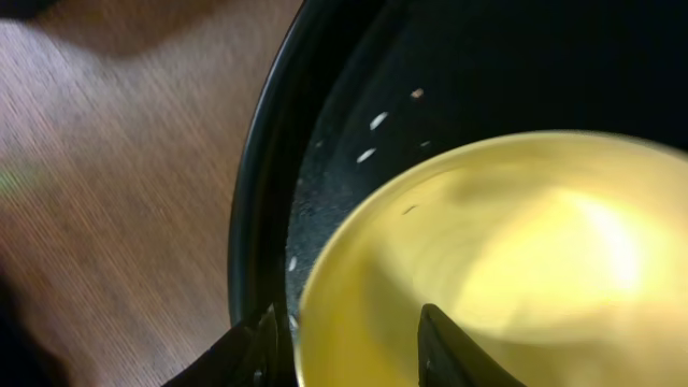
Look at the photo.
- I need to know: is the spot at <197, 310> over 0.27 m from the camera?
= No
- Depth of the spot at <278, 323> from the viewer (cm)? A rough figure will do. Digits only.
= 15
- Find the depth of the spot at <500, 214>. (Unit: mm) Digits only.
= 116
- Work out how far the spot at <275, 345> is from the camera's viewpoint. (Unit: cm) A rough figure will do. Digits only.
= 10
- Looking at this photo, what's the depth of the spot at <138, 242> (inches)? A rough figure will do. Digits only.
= 6
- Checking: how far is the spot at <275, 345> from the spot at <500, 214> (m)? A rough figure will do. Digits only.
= 0.08
